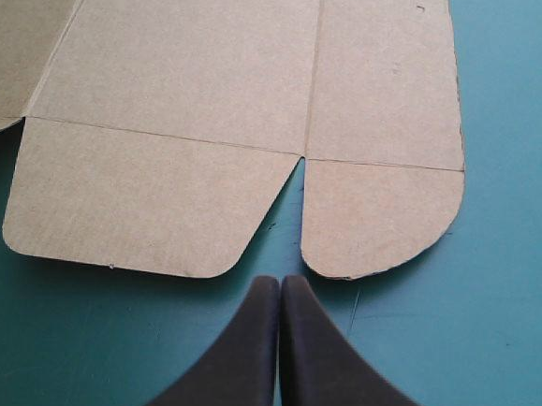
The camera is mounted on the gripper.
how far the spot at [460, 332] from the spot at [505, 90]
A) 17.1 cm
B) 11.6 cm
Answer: A
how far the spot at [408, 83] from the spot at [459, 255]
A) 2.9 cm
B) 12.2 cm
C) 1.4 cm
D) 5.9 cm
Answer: B
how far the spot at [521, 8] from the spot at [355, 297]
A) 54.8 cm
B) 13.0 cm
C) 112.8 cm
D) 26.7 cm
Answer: D
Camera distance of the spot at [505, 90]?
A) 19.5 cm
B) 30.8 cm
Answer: B
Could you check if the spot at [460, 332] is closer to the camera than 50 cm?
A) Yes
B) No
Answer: A
